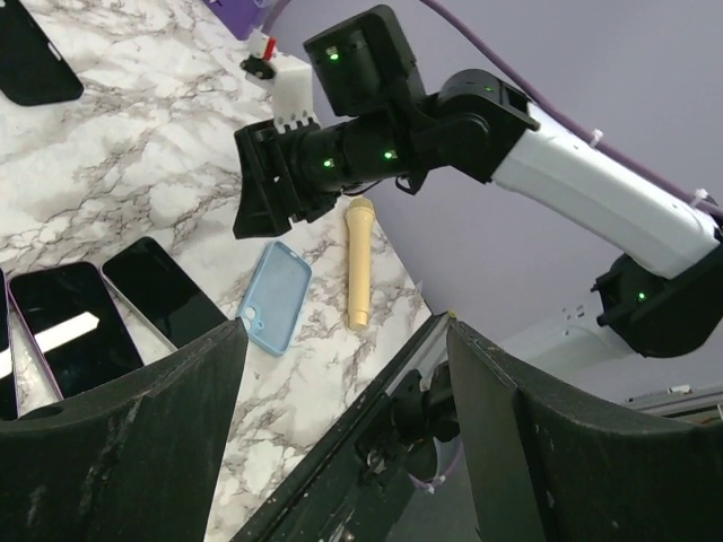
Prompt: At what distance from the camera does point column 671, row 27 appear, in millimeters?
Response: 580 mm.

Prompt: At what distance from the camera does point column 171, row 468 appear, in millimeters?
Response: 94 mm.

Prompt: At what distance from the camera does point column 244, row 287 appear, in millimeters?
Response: 540 mm.

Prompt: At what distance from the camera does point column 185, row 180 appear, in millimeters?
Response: 538 mm.

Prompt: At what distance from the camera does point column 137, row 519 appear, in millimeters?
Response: 81 mm.

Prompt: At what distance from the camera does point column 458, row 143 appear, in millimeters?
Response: 321 mm.

